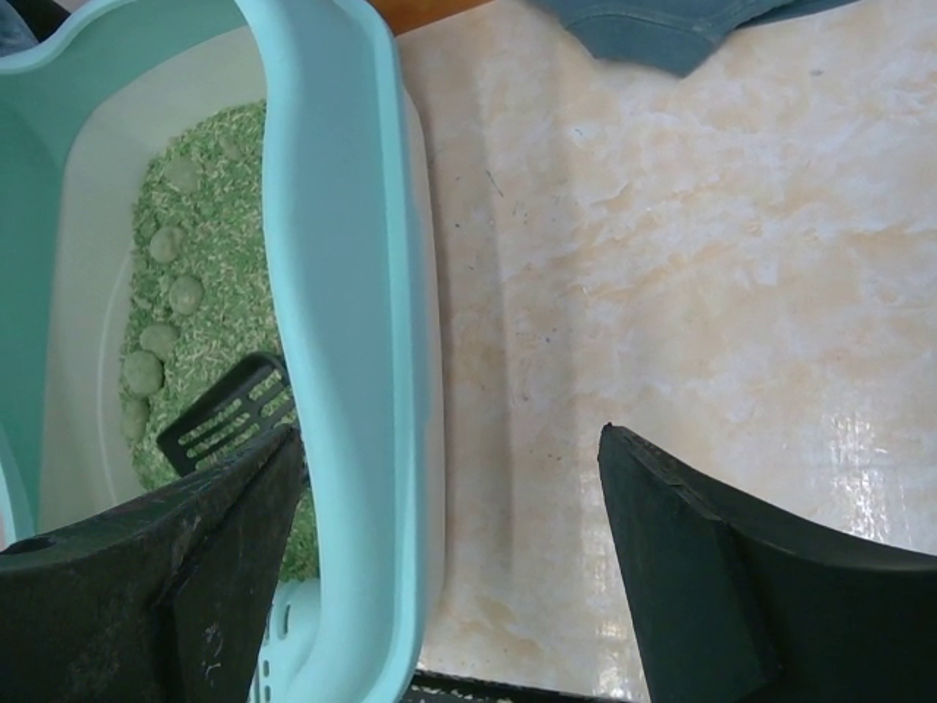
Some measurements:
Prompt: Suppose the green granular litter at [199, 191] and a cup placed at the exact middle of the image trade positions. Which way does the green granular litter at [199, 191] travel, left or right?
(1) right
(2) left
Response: 1

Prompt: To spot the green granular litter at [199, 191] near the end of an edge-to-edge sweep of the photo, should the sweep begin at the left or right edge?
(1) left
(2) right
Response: 2

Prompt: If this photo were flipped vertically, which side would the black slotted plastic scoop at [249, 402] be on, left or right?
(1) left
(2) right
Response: 1

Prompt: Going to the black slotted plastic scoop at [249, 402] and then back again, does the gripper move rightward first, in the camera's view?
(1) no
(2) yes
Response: 1

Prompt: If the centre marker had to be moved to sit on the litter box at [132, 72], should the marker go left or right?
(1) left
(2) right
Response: 1

